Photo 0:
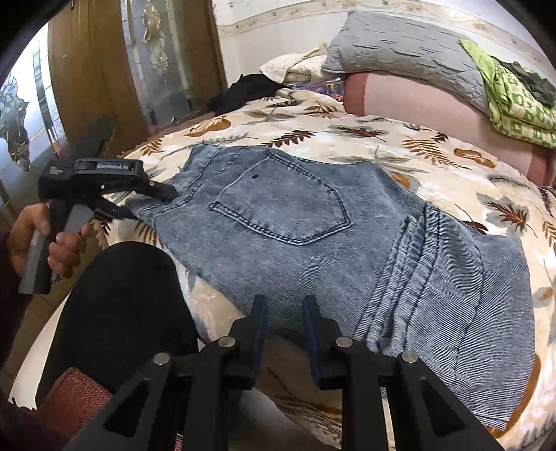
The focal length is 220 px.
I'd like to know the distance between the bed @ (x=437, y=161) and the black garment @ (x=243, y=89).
approx. 30.8in
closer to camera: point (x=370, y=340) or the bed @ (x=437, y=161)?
point (x=370, y=340)
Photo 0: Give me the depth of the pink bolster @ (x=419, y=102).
approx. 19.7in
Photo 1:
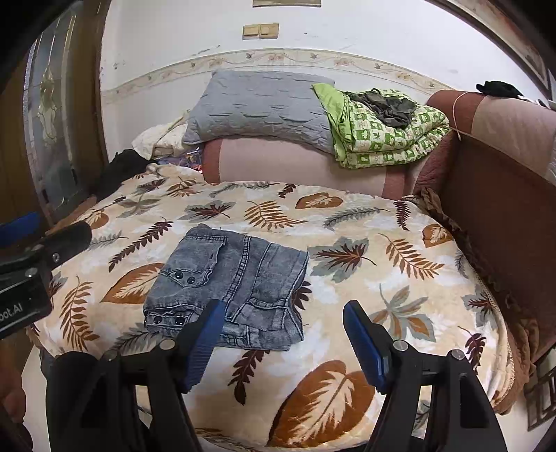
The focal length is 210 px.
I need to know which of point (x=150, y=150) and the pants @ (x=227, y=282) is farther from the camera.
point (x=150, y=150)
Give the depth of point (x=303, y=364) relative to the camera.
approx. 10.2in
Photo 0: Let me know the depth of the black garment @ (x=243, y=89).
approx. 30.7in
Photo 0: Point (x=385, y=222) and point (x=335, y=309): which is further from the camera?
point (x=385, y=222)
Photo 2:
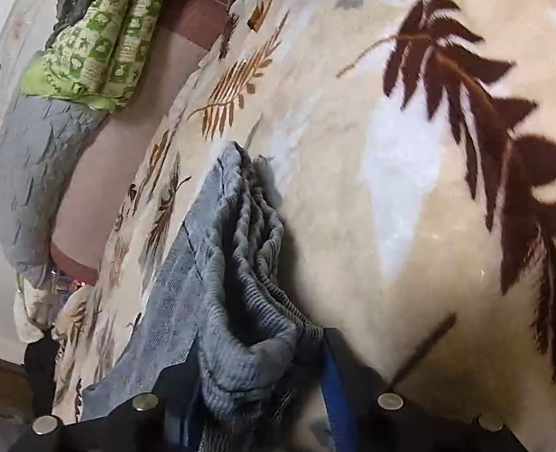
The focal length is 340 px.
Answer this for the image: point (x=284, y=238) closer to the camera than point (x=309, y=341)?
no
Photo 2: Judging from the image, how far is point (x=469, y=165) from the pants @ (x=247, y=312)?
approx. 3.6in
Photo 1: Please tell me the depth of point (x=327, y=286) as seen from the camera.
approx. 15.1in
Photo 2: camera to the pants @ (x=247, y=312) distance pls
approx. 4.7in
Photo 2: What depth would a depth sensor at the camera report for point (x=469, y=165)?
approx. 3.8in
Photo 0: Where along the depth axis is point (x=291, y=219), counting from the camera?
approx. 8.2in
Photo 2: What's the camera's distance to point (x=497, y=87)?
approx. 3.7in
